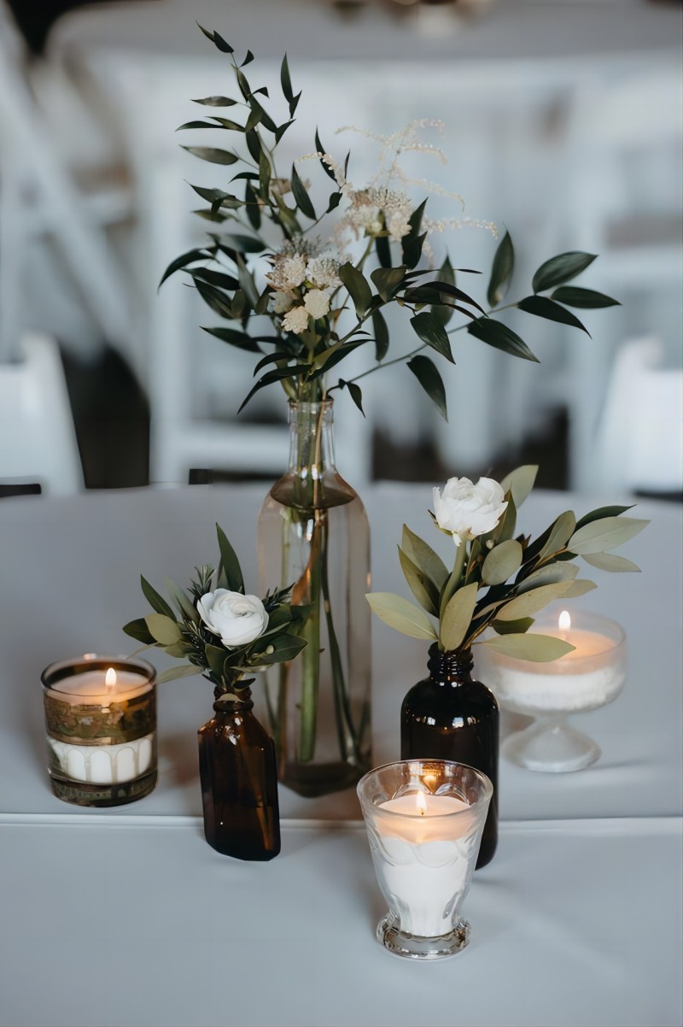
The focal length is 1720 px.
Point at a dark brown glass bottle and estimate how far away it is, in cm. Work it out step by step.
Pixel: (454, 727)
Opposite edges: (429, 649), (491, 859)
Size in the image = √((491 - 429)² + (859 - 649)²) = 219 px
Real size ≈ 13.3 cm
Distance from the camera = focal length × real size / size in the image = 1720 × 13.3 / 219 = 104.5 cm
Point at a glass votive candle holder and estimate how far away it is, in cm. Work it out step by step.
Pixel: (423, 849)
Opposite edges: (423, 959), (426, 759)
Size in the image = √((426 - 423)² + (959 - 759)²) = 200 px
Real size ≈ 11.3 cm
Distance from the camera = focal length × real size / size in the image = 1720 × 11.3 / 200 = 97.2 cm
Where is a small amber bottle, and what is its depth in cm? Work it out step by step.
Pixel: (238, 783)
Opposite edges: (230, 701), (248, 859)
Size in the image = √((248 - 230)² + (859 - 701)²) = 159 px
Real size ≈ 9.8 cm
Distance from the camera = focal length × real size / size in the image = 1720 × 9.8 / 159 = 106.0 cm
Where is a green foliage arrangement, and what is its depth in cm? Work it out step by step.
Pixel: (325, 272)
Opposite edges: (193, 186), (534, 359)
Size in the image = √((534 - 193)² + (359 - 186)²) = 382 px
Real size ≈ 24.9 cm
Distance from the camera = focal length × real size / size in the image = 1720 × 24.9 / 382 = 112.1 cm
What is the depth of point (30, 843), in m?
1.10
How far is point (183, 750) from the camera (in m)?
1.22
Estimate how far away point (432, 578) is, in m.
1.06
